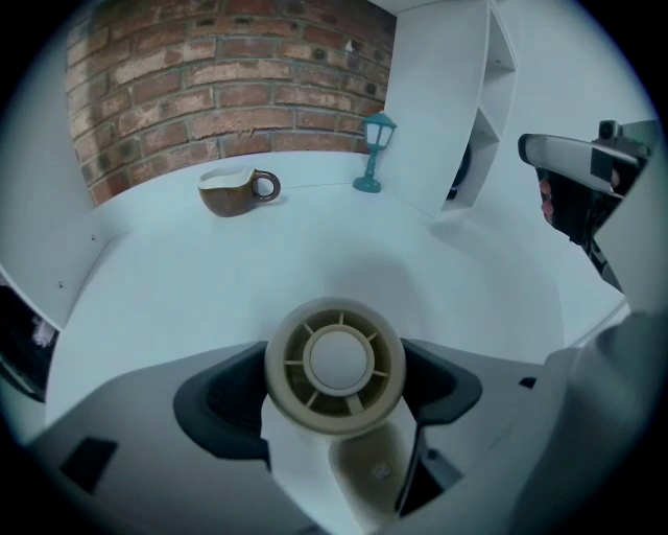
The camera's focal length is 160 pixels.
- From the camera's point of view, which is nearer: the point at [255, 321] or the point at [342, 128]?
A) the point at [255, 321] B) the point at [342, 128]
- A) the point at [255, 321]
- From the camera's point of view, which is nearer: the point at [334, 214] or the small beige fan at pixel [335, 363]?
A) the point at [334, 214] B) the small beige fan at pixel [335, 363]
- B) the small beige fan at pixel [335, 363]
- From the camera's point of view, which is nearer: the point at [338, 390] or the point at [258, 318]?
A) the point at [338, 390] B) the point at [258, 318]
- A) the point at [338, 390]
